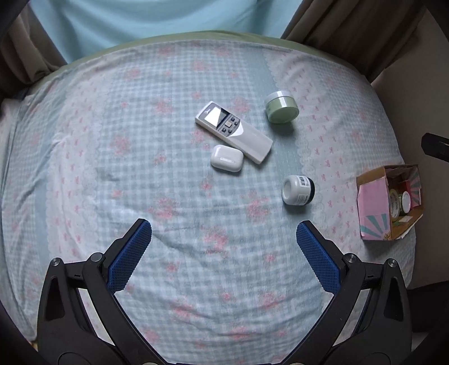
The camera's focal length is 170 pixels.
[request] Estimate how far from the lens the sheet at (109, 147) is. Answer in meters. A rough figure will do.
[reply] roughly 0.29 meters
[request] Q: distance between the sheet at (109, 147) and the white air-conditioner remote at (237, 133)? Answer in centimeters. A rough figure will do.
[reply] roughly 26 centimeters
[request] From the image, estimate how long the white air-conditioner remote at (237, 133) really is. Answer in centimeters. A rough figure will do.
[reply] roughly 15 centimeters
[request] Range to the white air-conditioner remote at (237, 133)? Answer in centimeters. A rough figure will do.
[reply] roughly 32 centimeters
